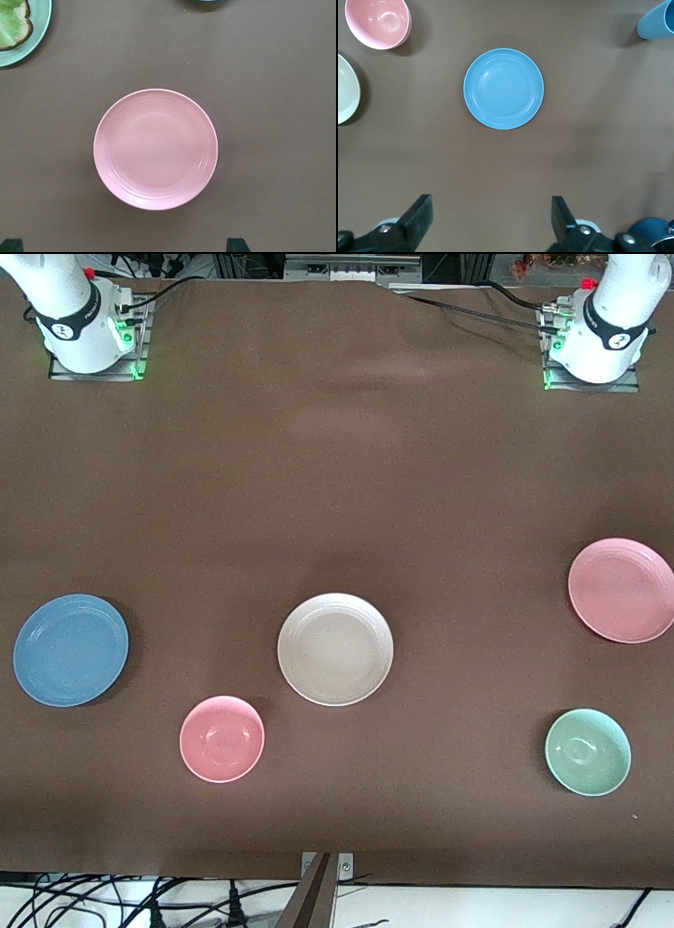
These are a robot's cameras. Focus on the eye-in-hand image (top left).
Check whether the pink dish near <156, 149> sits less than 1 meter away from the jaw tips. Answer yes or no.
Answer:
yes
